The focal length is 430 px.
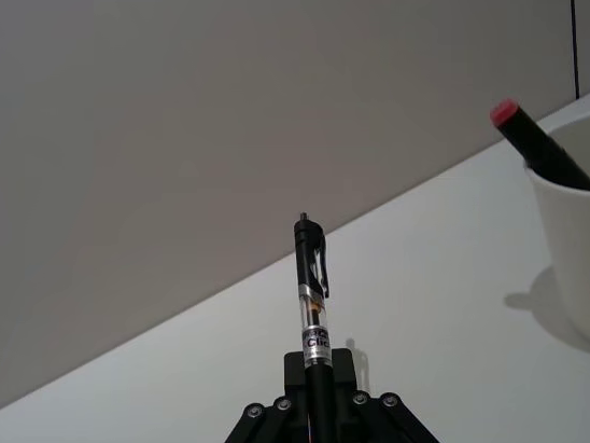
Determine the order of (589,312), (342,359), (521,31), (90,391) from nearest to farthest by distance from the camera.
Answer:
(342,359) < (589,312) < (90,391) < (521,31)

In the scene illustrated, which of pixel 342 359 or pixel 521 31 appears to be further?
pixel 521 31

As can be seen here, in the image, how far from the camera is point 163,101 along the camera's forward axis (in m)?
0.343

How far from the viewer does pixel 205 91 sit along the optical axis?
1.145ft

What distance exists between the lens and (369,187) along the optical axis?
1.421ft

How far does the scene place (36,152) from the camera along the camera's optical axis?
1.078ft

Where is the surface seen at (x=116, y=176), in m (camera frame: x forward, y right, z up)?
(0.353, -0.148, 0.037)

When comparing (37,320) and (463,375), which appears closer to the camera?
(463,375)

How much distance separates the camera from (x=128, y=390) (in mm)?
348

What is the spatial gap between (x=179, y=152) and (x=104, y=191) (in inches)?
2.72

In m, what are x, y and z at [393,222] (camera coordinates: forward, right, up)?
(0.409, 0.095, -0.001)

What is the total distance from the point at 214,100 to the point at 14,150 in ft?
0.515

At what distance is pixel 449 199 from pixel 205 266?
244 millimetres

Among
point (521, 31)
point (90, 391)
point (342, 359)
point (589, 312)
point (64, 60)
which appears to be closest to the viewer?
point (342, 359)

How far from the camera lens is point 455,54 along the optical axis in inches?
16.03

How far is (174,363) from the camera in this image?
1.166 feet

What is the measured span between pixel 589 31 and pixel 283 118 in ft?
1.155

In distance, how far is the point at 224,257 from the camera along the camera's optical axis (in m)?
0.411

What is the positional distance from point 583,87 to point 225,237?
0.433 metres

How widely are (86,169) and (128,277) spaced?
104 mm

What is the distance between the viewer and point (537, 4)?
41.4cm

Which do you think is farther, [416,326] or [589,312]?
[416,326]

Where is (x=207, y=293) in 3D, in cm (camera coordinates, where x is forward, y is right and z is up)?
(41.8, -8.6, -7.1)
